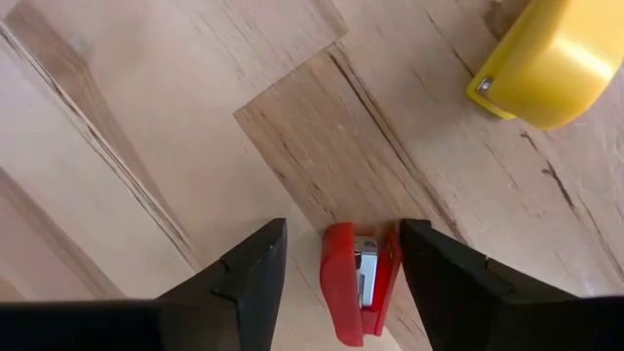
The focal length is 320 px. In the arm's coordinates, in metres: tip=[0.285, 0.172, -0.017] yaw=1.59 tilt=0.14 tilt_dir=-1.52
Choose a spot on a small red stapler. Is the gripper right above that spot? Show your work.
Small red stapler: at (360, 281)
Spot straight below the gripper: (347, 231)
Gap right in the picture ~ 0.005 m
Gap up in the picture ~ -0.011 m
Picture right, in the arm's axes = (cos(yaw), sin(yaw)) = (cos(1.59), sin(1.59)) = (-0.019, 1.000)
Picture up, in the arm's axes = (-sin(yaw), cos(yaw)) = (-1.000, -0.019)
Move = gap right * picture right + gap up * picture up = 0.005 * (-0.019, 1.000) + (-0.011) * (-1.000, -0.019) = (0.011, 0.005) m
Goal = tip + move = (0.285, 0.172) + (0.011, 0.005) = (0.296, 0.177) m
Length of the move = sqrt(0.011**2 + 0.005**2) = 0.012 m
Lined up (within 0.02 m)? 0.012 < 0.02, so yes
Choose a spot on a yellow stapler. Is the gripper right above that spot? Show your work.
Yellow stapler: at (546, 62)
Spot straight below the gripper: (347, 231)
Gap right in the picture ~ 0.042 m
Gap up in the picture ~ 0.055 m
Picture right, in the arm's axes = (cos(yaw), sin(yaw)) = (cos(1.59), sin(1.59)) = (-0.019, 1.000)
Picture up, in the arm's axes = (-sin(yaw), cos(yaw)) = (-1.000, -0.019)
Move = gap right * picture right + gap up * picture up = 0.042 * (-0.019, 1.000) + 0.055 * (-1.000, -0.019) = (-0.056, 0.041) m
Goal = tip + move = (0.285, 0.172) + (-0.056, 0.041) = (0.229, 0.213) m
Length of the move = sqrt((-0.056)**2 + 0.041**2) = 0.069 m
Lined up (within 0.02 m)? 0.069 >= 0.02, so no
